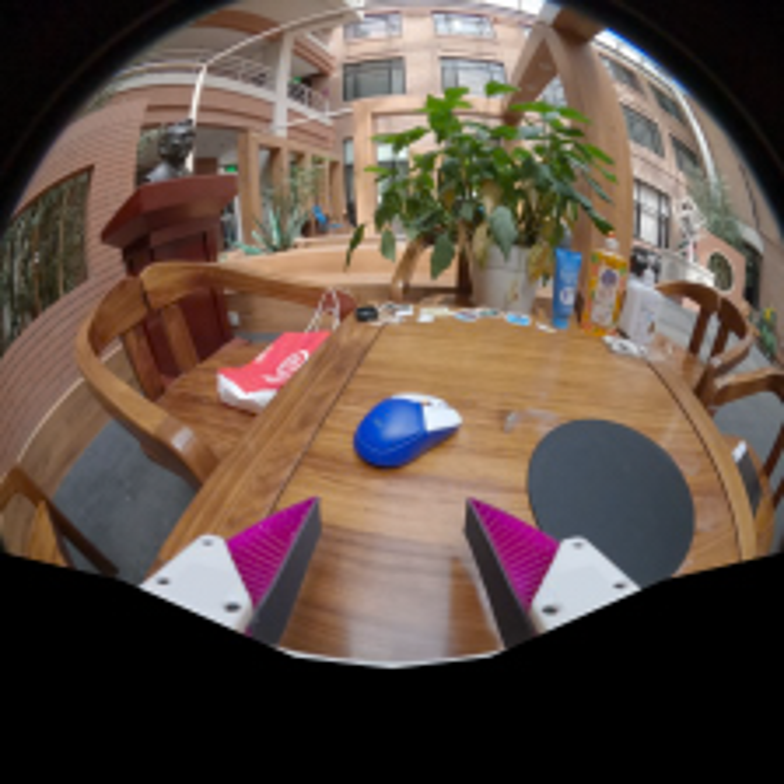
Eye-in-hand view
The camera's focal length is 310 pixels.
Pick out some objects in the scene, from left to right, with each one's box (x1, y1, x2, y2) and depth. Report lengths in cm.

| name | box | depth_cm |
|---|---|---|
| wooden chair | [77, 262, 326, 486] | 60.7 |
| wooden pedestal | [102, 175, 238, 378] | 92.1 |
| red and white bag | [217, 290, 340, 413] | 57.1 |
| blue computer mouse | [354, 396, 462, 469] | 25.9 |
| green potted plant | [368, 88, 616, 308] | 77.9 |
| wooden chair | [388, 238, 472, 308] | 132.1 |
| blue tube | [553, 248, 581, 329] | 47.4 |
| orange bottle | [581, 234, 630, 336] | 44.1 |

